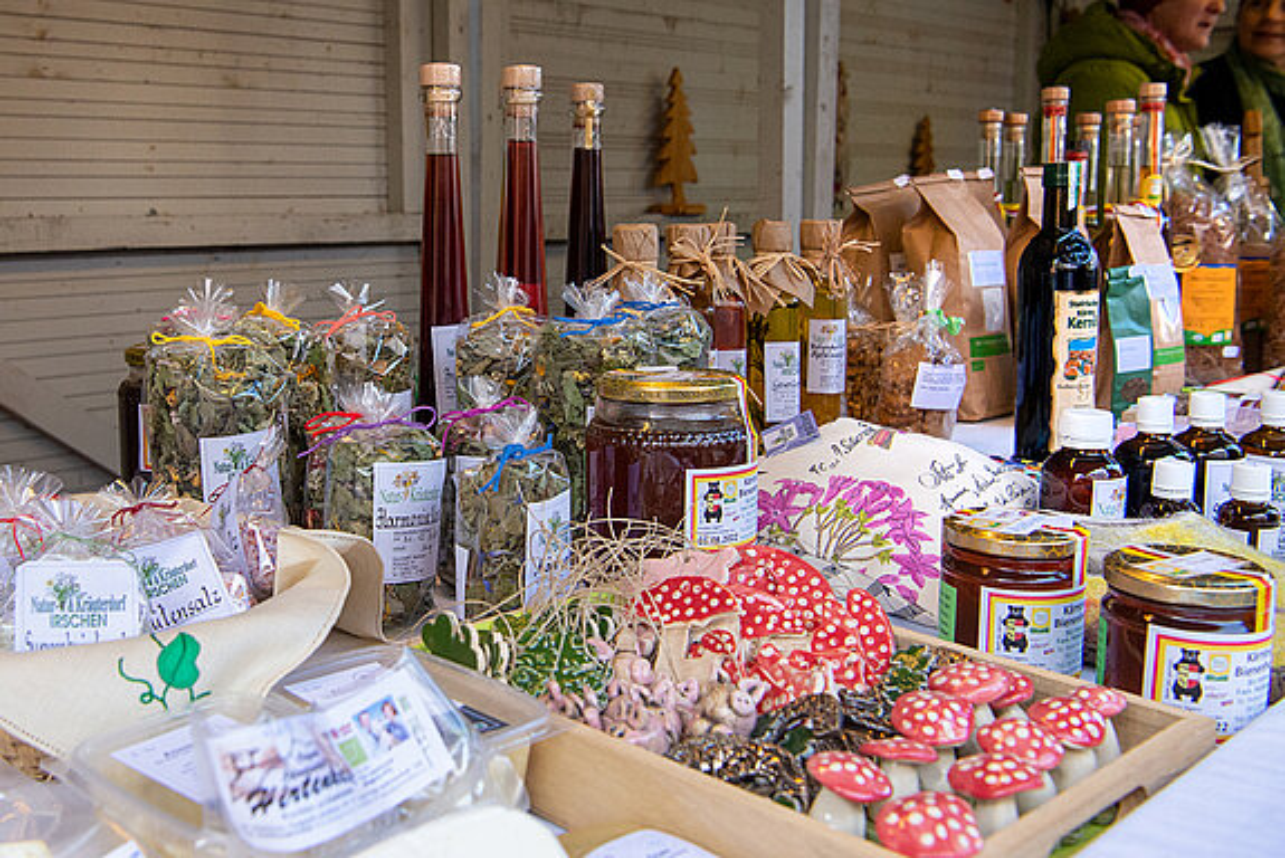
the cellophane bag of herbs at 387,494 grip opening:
0.09 m
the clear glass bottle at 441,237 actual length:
0.30 m
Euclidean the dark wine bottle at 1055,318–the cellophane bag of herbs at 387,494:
0.78 m
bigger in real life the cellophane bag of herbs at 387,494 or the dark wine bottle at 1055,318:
the dark wine bottle
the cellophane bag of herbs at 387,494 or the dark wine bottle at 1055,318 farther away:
the dark wine bottle
